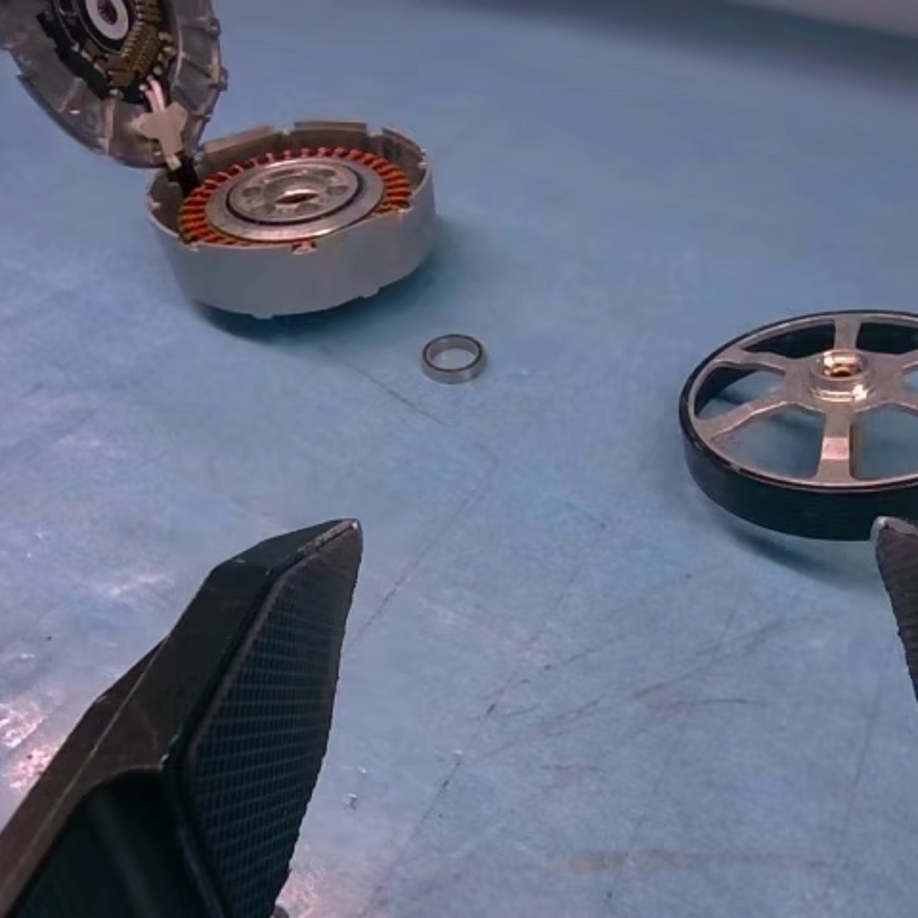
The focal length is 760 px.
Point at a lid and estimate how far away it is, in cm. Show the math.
Pixel: (127, 71)
Edges: (25, 84), (224, 84)
Size in pixels = 224 - 25 = 199 px
Real size ≈ 6.3 cm
Depth = focal length × real size / size in pixels = 760 × 6.3 / 199 = 24.1 cm
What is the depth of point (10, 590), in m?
0.189
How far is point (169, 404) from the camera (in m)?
0.234
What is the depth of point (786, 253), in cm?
28.4
